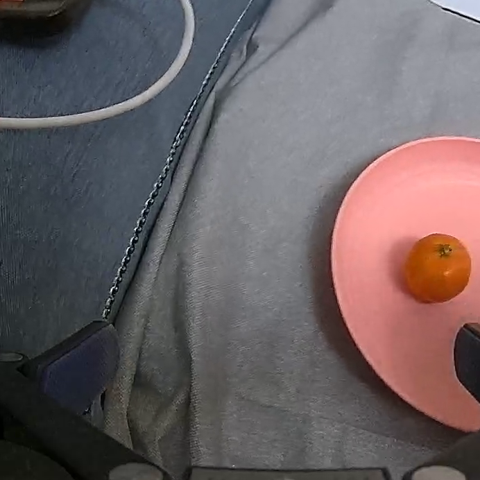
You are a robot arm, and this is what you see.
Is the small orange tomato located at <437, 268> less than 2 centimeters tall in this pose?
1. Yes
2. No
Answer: 2
